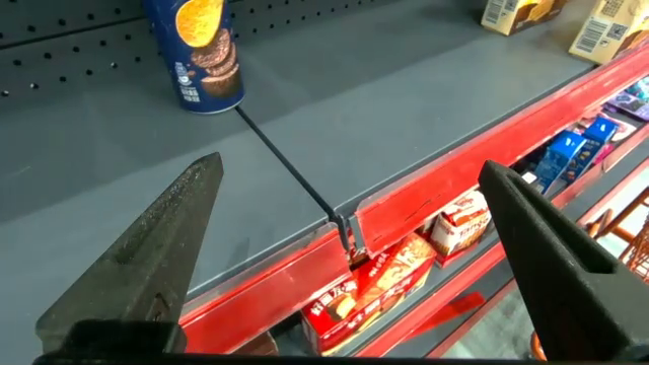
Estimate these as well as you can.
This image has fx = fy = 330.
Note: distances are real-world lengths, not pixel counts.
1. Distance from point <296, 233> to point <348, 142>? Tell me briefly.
Somewhere around 3.8 in.
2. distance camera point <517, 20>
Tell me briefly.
Its depth is about 16.1 in.
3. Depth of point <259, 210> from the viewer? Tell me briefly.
Somewhere near 8.7 in.
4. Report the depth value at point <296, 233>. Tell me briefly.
The camera is 8.3 in from point <296, 233>.
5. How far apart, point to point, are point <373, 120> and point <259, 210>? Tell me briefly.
Just about 5.2 in.
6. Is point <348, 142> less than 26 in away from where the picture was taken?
yes
